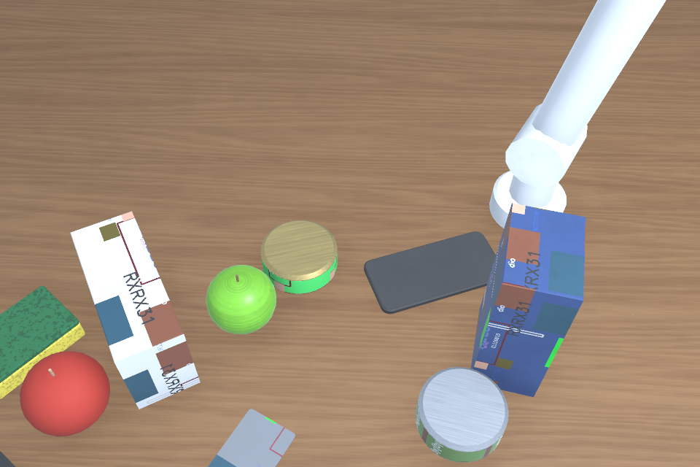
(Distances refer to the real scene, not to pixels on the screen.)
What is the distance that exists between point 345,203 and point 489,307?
27.7 cm

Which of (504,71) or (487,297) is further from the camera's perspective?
(504,71)

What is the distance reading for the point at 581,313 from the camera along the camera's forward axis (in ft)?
2.43

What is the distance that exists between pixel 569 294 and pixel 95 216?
56.2cm

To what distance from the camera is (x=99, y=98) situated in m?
0.95

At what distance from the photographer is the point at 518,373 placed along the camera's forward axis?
64.7 centimetres

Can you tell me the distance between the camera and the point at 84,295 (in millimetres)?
743

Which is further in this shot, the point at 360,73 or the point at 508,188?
the point at 360,73

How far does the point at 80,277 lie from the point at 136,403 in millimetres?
185

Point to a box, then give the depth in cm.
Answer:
(530, 297), 55.2 cm

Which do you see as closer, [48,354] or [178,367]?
[178,367]

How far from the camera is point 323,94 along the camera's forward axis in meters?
0.97

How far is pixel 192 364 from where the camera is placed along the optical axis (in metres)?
0.65

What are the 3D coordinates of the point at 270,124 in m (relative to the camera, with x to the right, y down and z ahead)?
(-0.109, -0.150, 0.925)

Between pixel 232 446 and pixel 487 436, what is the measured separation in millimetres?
239

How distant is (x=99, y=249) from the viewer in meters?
0.66

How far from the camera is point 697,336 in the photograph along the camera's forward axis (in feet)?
2.37

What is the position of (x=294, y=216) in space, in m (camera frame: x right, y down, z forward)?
(-0.068, -0.021, 0.821)
